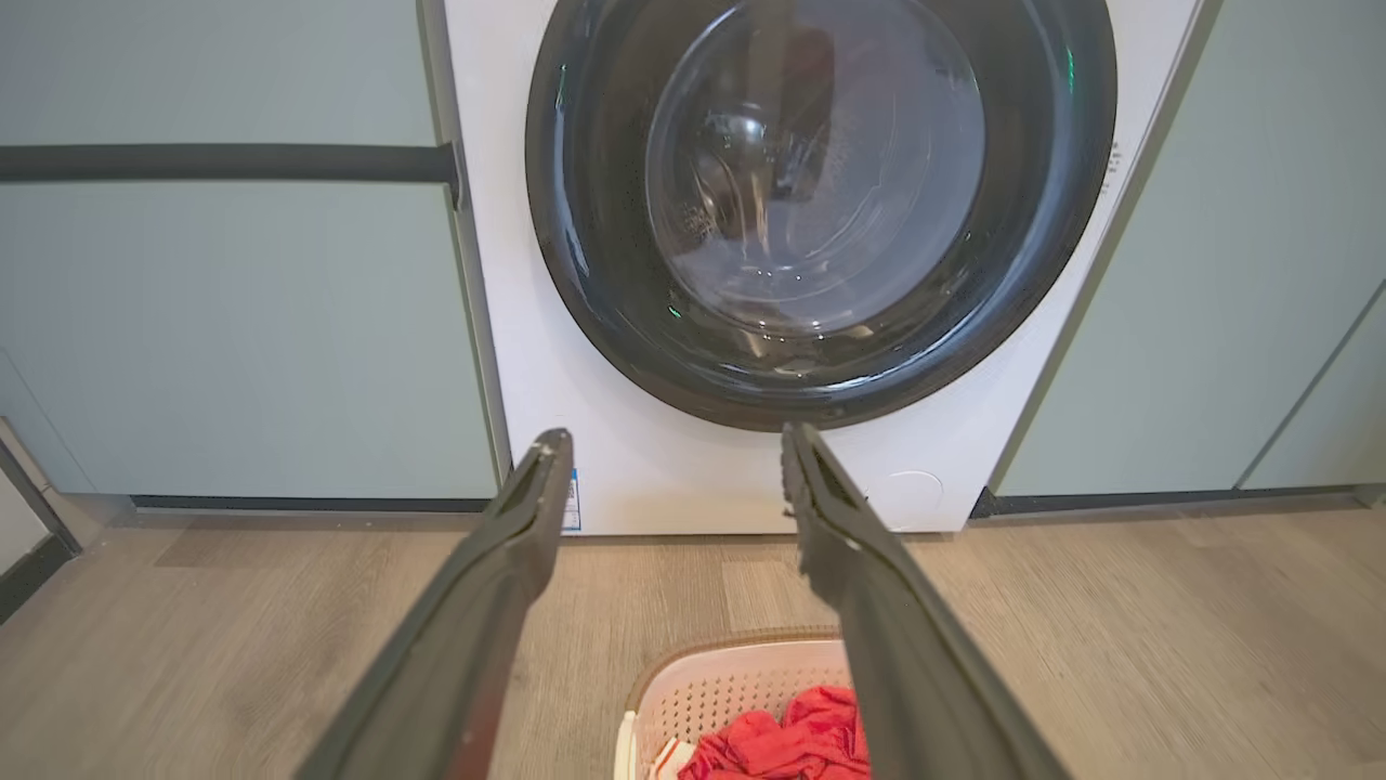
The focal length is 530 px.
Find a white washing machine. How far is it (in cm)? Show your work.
Location: (801, 182)
Edge pixels: (481, 267), (1089, 267)
Size in pixels = 1089 - 481 = 608 px
Real size ~ 59.8 cm
Distance = focal length * real size / size in pixels = 530 * 59.8 / 608 = 52.1 cm
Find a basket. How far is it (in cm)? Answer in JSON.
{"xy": [723, 678], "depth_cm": 46.7}
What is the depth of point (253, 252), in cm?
47.5
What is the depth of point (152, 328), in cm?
51.0
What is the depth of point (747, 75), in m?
0.42
